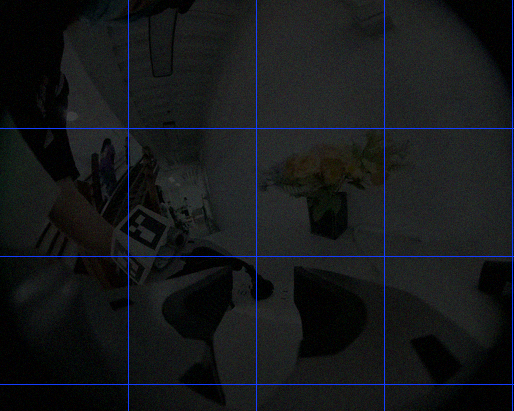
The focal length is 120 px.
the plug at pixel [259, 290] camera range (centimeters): 15.1
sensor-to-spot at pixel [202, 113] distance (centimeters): 201.3
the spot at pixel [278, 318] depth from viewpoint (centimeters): 13.1
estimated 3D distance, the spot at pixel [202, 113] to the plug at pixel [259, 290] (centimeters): 300.1
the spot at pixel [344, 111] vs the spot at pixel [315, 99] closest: spot at pixel [344, 111]
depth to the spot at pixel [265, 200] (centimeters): 79.0
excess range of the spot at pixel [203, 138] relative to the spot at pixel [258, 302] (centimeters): 222.0
